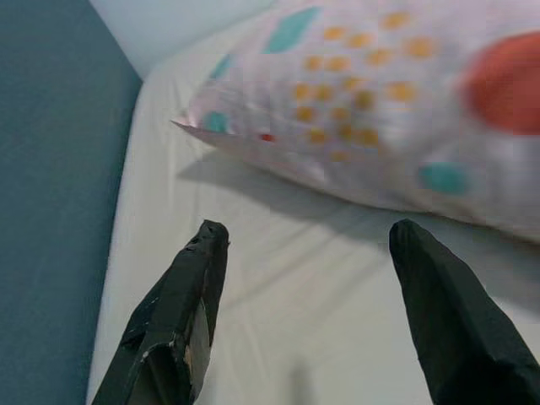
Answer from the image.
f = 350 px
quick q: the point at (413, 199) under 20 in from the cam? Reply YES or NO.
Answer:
YES
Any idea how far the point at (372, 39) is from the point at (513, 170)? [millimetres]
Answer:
111 mm
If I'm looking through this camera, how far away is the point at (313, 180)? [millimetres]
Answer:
298 mm
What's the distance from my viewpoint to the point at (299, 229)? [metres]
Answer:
0.310 m
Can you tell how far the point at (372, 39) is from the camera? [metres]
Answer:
0.213 m
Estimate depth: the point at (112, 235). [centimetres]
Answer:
42.6 cm
